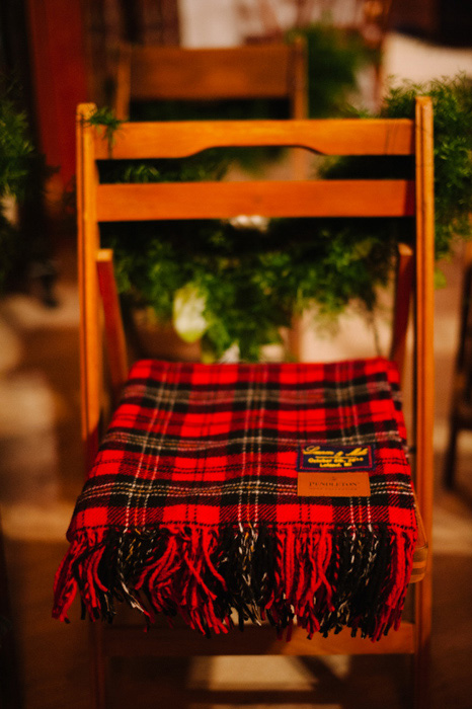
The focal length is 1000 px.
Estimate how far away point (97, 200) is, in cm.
136.5
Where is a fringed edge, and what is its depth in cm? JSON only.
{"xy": [244, 576], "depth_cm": 113.8}
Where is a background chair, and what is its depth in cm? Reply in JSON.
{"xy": [215, 78], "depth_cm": 205.7}
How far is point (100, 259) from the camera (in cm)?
135.4
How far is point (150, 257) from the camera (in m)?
1.48
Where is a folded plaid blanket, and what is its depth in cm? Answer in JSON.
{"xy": [248, 500], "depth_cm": 117.6}
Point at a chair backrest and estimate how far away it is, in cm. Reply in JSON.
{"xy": [262, 205], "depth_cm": 136.6}
